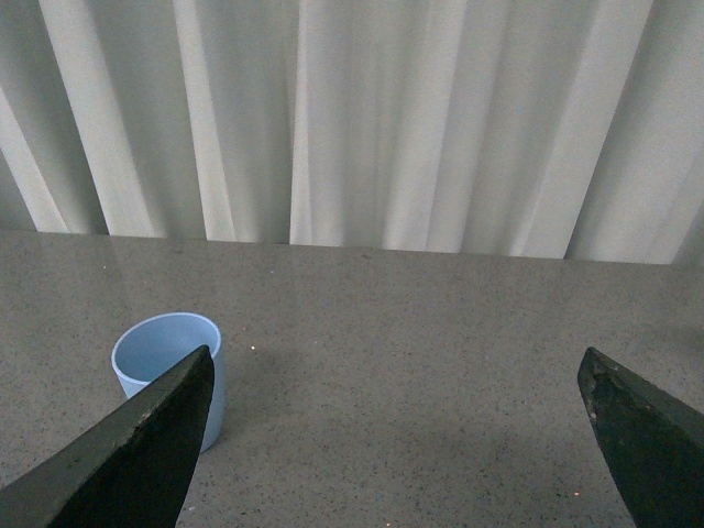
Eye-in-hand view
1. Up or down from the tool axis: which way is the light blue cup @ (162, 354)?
down
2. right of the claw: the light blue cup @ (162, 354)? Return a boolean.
false
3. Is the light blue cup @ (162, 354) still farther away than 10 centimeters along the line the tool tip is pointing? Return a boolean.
true
